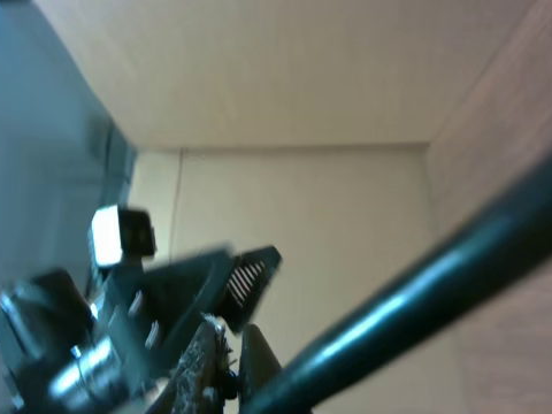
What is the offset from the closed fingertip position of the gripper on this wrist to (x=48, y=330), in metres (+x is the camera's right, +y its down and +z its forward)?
(-0.166, 0.061, 0.177)

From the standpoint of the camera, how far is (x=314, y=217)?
0.947 meters

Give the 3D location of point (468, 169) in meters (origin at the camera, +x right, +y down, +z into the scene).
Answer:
(0.385, -0.076, 0.791)

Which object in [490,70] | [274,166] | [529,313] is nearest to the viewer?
[529,313]

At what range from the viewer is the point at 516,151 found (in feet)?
2.084

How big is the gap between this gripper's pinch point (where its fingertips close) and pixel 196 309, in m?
0.119

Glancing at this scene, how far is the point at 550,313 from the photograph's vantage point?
574mm

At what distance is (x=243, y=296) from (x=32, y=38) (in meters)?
2.850

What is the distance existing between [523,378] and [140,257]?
65.8 centimetres

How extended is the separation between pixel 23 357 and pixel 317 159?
2.738 feet

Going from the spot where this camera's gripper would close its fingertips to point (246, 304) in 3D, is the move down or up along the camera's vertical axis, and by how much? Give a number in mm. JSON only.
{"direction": "down", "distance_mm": 44}

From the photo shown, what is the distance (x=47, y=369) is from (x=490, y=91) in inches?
30.60

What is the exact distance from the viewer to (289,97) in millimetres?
769

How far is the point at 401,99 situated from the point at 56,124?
253.4 centimetres

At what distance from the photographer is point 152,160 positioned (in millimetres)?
963

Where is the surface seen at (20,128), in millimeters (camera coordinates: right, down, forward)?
(-1649, -509, 2235)

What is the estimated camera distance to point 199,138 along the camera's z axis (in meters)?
0.905

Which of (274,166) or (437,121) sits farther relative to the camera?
(274,166)

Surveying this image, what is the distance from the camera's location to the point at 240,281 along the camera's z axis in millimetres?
301

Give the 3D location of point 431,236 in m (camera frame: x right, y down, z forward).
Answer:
(0.378, 0.071, 0.954)

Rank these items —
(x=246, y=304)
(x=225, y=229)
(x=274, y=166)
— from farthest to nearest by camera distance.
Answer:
(x=274, y=166)
(x=225, y=229)
(x=246, y=304)

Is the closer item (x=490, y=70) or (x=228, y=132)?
(x=490, y=70)

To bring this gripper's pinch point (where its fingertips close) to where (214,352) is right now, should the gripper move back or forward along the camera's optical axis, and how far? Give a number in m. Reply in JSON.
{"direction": "back", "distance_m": 0.019}

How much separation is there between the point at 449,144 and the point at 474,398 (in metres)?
0.537

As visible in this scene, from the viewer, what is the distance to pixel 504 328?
2.257 ft

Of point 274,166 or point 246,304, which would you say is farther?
point 274,166

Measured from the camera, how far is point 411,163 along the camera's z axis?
3.361 feet
